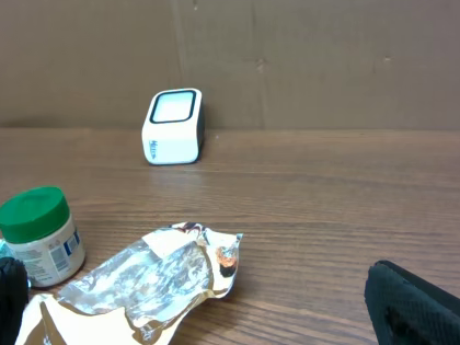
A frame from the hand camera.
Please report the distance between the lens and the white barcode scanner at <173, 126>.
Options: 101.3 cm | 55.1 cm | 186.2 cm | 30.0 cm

55.1 cm

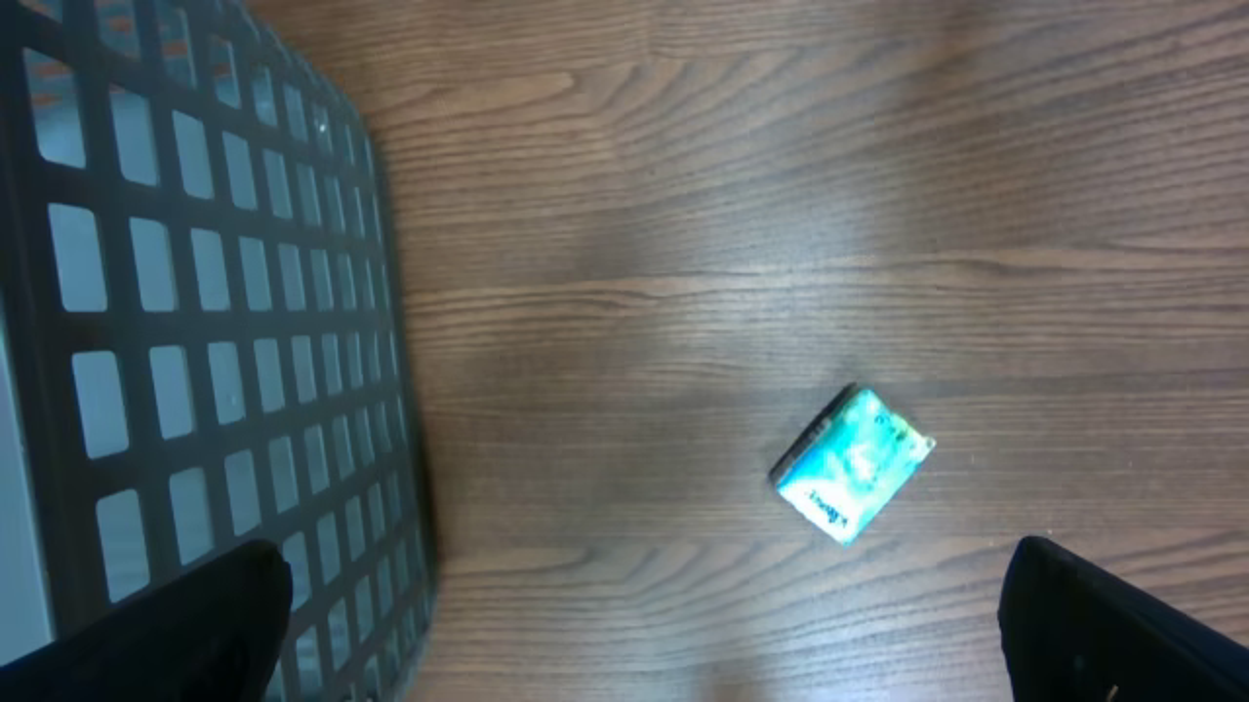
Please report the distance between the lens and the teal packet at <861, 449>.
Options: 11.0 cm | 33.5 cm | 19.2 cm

33.5 cm

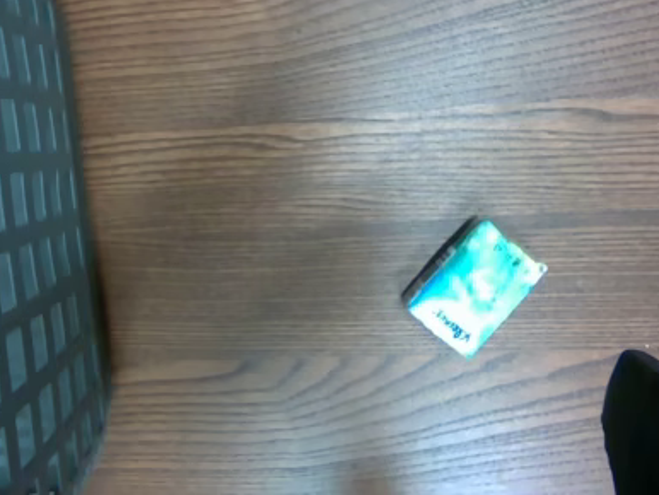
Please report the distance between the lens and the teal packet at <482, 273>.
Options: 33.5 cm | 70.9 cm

33.5 cm

